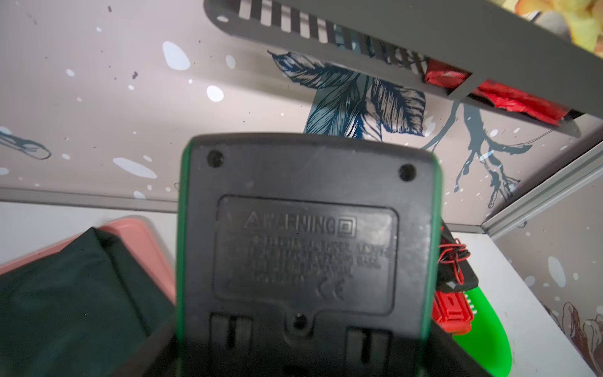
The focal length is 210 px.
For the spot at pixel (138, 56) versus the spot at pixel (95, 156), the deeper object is the spot at pixel (95, 156).
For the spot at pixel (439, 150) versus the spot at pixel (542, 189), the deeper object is the spot at pixel (542, 189).
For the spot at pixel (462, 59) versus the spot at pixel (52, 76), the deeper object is the spot at pixel (52, 76).
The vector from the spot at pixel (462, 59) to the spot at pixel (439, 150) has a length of 15.0 in.
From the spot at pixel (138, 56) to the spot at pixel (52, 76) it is 4.5 in.
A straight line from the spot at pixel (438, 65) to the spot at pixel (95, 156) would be 18.9 in long.
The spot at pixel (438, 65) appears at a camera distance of 6.5 in.
